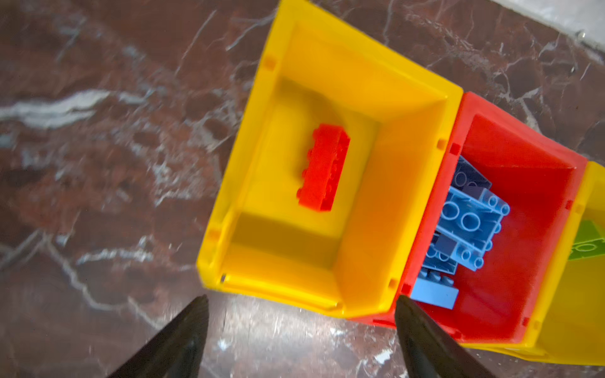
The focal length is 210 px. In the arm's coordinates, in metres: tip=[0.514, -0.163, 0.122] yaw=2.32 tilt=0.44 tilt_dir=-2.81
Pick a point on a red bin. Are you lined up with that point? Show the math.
Red bin: at (524, 147)
Where the gripper would land: (277, 238)
Offset right in the image ~ 0.173 m
Offset up in the image ~ 0.074 m
Image right, in the arm's axes = (cos(yaw), sin(yaw)) = (cos(2.32), sin(2.32)) = (-0.681, 0.732)
Image up, in the arm's axes = (-sin(yaw), cos(yaw)) = (-0.732, -0.681)
Move = offset right * image right + offset up * image up = 0.173 * (-0.681, 0.732) + 0.074 * (-0.732, -0.681) = (-0.172, 0.076) m
Goal = tip + move = (0.514, -0.163) + (-0.172, 0.076) = (0.342, -0.087) m
Distance to move = sqrt((-0.172)**2 + 0.076**2) = 0.188 m
Lined up (within 0.02 m)? 0.188 >= 0.02, so no
